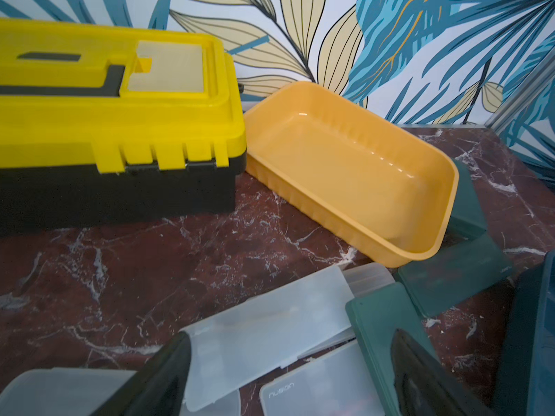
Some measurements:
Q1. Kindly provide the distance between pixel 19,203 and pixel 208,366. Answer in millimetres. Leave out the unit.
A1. 264

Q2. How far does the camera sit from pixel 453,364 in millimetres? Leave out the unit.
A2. 291

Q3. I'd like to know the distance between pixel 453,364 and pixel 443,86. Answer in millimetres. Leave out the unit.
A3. 562

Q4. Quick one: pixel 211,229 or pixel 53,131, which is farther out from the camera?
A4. pixel 211,229

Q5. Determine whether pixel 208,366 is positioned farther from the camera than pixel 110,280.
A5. no

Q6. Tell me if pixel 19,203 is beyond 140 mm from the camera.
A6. yes

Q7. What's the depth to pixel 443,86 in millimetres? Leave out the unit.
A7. 546

